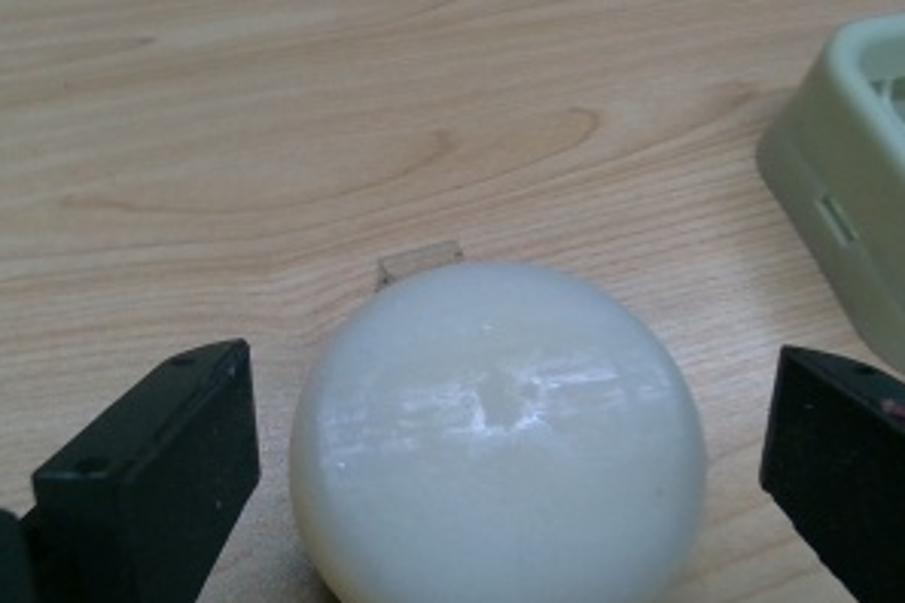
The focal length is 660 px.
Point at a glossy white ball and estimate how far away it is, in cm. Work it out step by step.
Position in the image: (498, 461)
Endpoints: (297, 416), (695, 521)
Span in pixels = √((695 - 297)² + (521 - 416)²) = 412 px
Actual span ≈ 6.2 cm
Depth = focal length · actual span / span in pixels = 660 · 6.2 / 412 = 9.9 cm
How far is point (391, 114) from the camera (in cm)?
18.1
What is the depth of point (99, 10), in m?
0.20
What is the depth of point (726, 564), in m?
0.13
